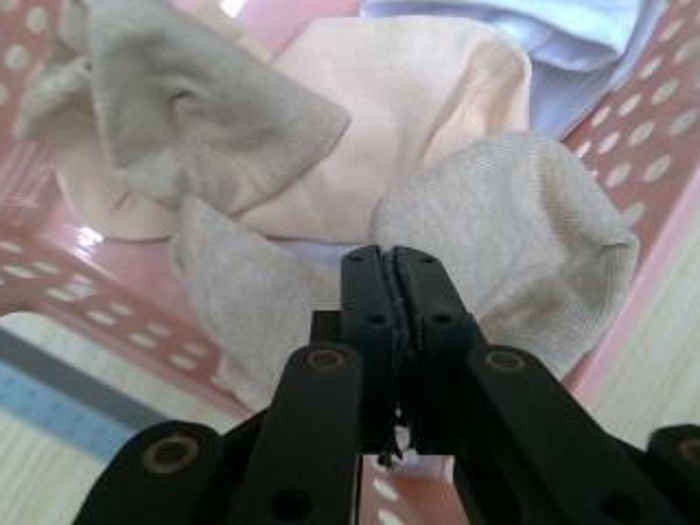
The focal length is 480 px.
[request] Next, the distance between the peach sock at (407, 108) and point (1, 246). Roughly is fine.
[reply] 15 cm
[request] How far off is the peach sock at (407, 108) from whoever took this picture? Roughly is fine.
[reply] 17 cm
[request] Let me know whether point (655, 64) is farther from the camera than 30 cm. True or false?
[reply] false
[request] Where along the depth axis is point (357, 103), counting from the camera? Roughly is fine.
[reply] 17 cm
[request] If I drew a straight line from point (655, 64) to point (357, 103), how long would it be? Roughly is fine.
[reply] 11 cm
